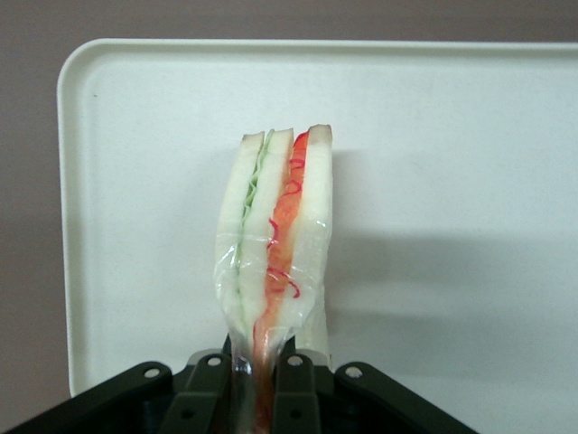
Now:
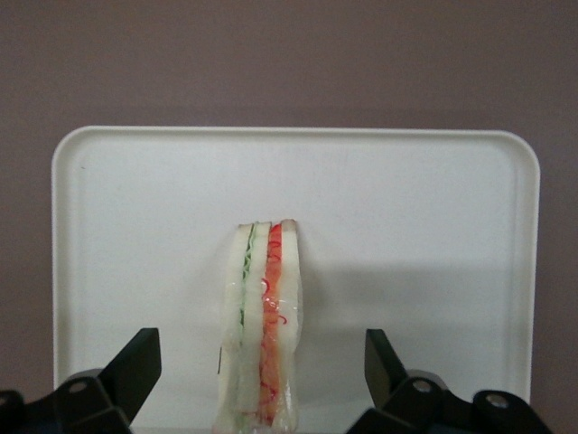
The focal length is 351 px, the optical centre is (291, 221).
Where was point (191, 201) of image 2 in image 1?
[226, 139]
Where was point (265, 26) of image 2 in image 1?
out of view
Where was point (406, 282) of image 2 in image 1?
[499, 251]
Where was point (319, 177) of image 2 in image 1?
[393, 111]
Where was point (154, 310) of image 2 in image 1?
[182, 273]
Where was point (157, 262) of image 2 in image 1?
[185, 215]
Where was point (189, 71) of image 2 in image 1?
out of view
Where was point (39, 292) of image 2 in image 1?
[49, 246]
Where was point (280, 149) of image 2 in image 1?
[343, 73]
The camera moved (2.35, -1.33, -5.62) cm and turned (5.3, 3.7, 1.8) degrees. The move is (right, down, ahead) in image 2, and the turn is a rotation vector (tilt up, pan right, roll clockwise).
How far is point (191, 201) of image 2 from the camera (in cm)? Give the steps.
Match in image 1: (226, 139)
Lens distortion: small
Without the rotation = (226, 139) rotated by (-5.3, -3.7, -1.8) degrees = (201, 174)
Shift in y = 174 - 201 = -27 px
Pixels from centre = 174 - 221 = -47 px
Depth = (focal length * move down - pixels from centre * move ahead) / shift = (351 * (-1.33) - (-47) * (-5.62)) / (-27) = (-466.83 - 264.14) / (-27) = -730.97 / (-27) = 27.1 cm
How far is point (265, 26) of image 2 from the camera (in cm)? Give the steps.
Match in image 1: out of view, so can't triangulate
Depth by eye: about 27.0 cm
